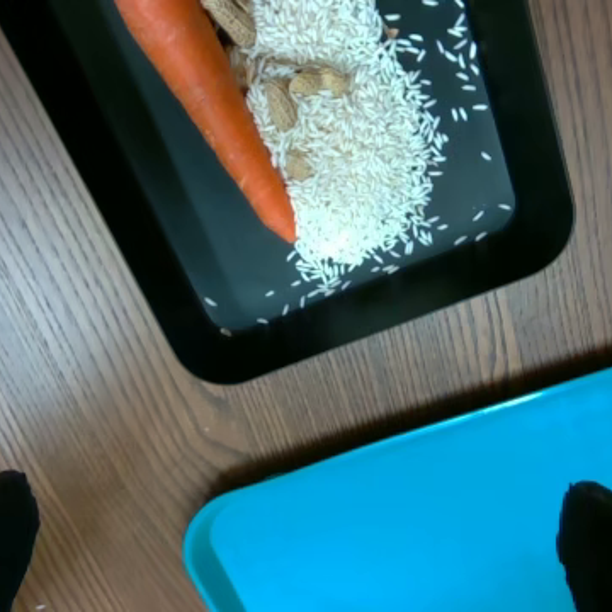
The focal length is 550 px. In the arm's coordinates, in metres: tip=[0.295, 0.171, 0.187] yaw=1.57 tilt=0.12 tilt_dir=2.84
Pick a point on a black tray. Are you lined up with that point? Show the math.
Black tray: pixel (201, 249)
Going straight down, the gripper lands at: (286, 244)
Gap right in the picture ≈ -0.042 m
Gap up in the picture ≈ -0.002 m
Picture right, in the arm's axes = (cos(yaw), sin(yaw)) = (cos(1.57), sin(1.57)) = (0.001, 1.000)
Picture up, in the arm's axes = (-sin(yaw), cos(yaw)) = (-1.000, 0.001)
Move = gap right · picture right + gap up · picture up = -0.042 · (0.001, 1.000) + (-0.002) · (-1.000, 0.001) = (0.002, -0.042) m
New position = tip + move = (0.295, 0.171) + (0.002, -0.042) = (0.297, 0.129) m
Distance to move = √(0.002² + (-0.042)²) = 0.042 m
Lined up (within 0.02 m)? 0.042 ≥ 0.02, so no
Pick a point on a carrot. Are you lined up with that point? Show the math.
Carrot: pixel (170, 26)
Going straight down, the gripper lands at: (286, 244)
Gap right in the picture ≈ -0.045 m
Gap up in the picture ≈ 0.095 m
Picture right, in the arm's axes = (cos(yaw), sin(yaw)) = (cos(1.57), sin(1.57)) = (0.001, 1.000)
Picture up, in the arm's axes = (-sin(yaw), cos(yaw)) = (-1.000, 0.001)
Move = gap right · picture right + gap up · picture up = -0.045 · (0.001, 1.000) + 0.095 · (-1.000, 0.001) = (-0.095, -0.045) m
New position = tip + move = (0.295, 0.171) + (-0.095, -0.045) = (0.200, 0.126) m
Distance to move = √((-0.095)² + (-0.045)²) = 0.105 m
Lined up (within 0.02 m)? 0.105 ≥ 0.02, so no
